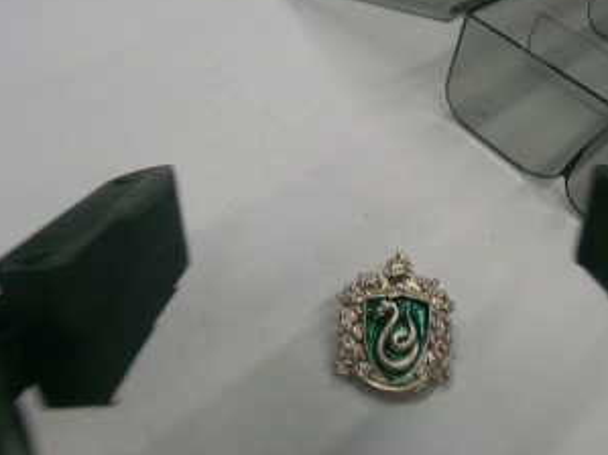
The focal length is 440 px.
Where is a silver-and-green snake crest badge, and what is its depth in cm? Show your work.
Location: (397, 309)
Edge pixels: (391, 396), (400, 254)
Size in the image = √((400 - 391)² + (396 - 254)²) = 142 px
Real size ≈ 4.2 cm
Distance from the camera = focal length · real size / size in the image = 440 · 4.2 / 142 = 13.0 cm
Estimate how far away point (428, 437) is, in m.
0.12
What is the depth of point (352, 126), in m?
0.18
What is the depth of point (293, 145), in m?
0.17
